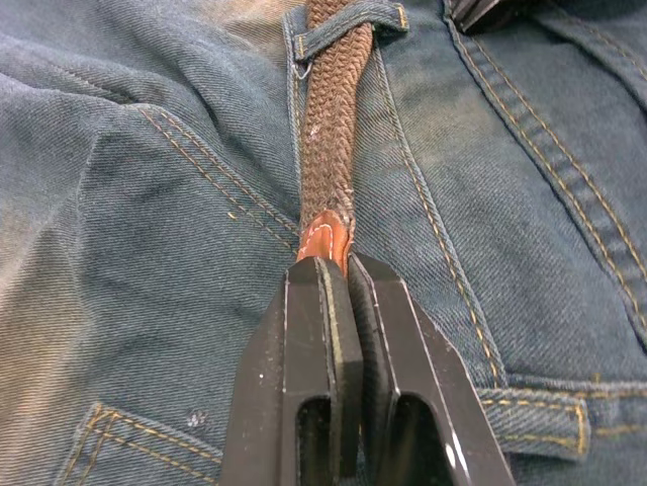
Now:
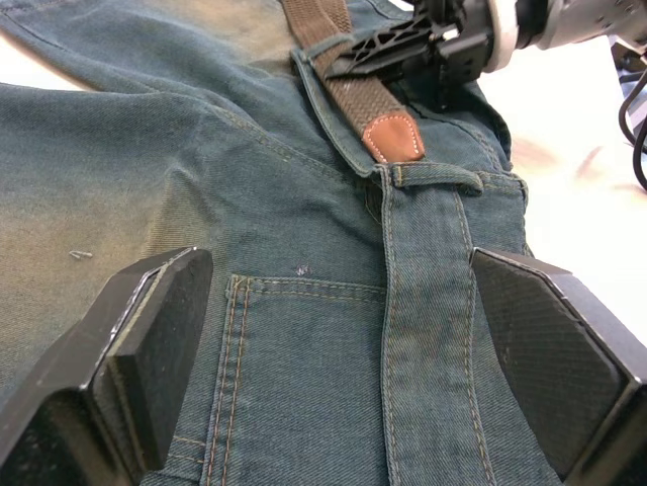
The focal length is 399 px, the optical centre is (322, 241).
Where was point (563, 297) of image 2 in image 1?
on the gripper
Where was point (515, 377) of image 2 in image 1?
on the gripper
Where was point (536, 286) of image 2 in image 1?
on the gripper
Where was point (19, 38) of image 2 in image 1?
out of view
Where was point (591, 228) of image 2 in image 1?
out of view
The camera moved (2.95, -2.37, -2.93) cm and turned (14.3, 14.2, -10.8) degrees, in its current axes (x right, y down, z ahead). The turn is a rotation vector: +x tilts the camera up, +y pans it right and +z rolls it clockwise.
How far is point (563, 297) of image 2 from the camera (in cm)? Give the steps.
In image 1: it moves with the camera, so can't triangulate
Depth by eye ≈ 6.8 cm
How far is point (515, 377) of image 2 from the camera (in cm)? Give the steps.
In image 1: it moves with the camera, so can't triangulate
Depth by eye ≈ 8.3 cm
